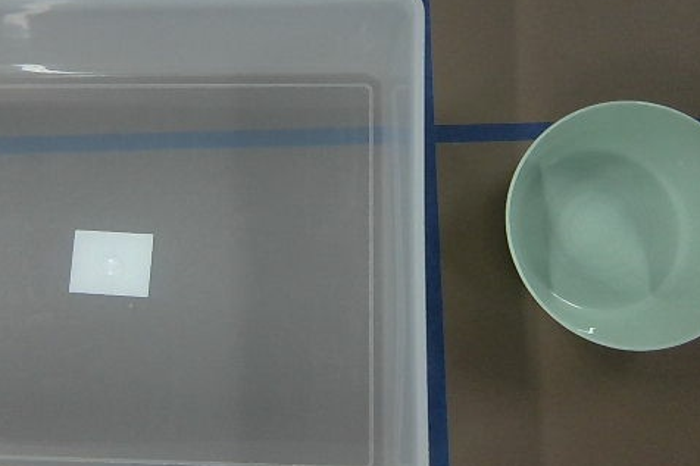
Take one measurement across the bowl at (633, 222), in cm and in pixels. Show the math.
Physical size ~ 12.2 cm
Edge pixels: (602, 103), (664, 349)
Size in pixels = sqrt((664 - 602)**2 + (349 - 103)**2) = 254 px
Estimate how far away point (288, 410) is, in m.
0.363
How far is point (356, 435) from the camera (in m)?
0.360
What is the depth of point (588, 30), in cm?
38.2
